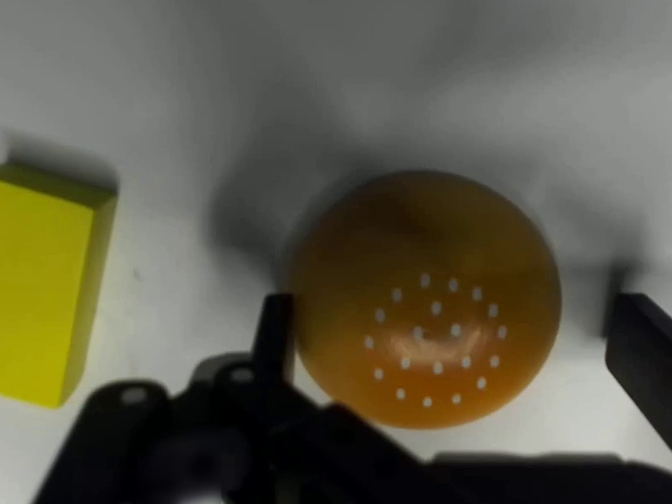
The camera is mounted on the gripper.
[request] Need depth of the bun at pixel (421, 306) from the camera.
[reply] ~5.5 inches
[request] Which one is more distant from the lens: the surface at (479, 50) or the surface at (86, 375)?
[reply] the surface at (86, 375)
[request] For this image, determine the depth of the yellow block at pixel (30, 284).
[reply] ~5.8 inches
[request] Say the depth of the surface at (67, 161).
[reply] ~6.0 inches
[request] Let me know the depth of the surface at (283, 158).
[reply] ~5.9 inches
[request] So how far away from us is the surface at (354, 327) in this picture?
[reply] ~5.7 inches
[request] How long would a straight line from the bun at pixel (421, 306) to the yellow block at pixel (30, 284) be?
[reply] ~3.6 inches
